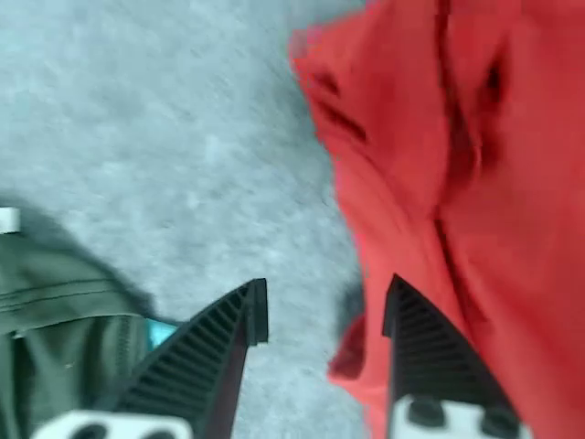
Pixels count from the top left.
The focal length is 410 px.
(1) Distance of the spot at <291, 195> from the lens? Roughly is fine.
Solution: approx. 197 mm
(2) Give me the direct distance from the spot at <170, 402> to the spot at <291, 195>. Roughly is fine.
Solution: approx. 127 mm
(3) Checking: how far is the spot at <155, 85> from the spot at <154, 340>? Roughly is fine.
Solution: approx. 127 mm
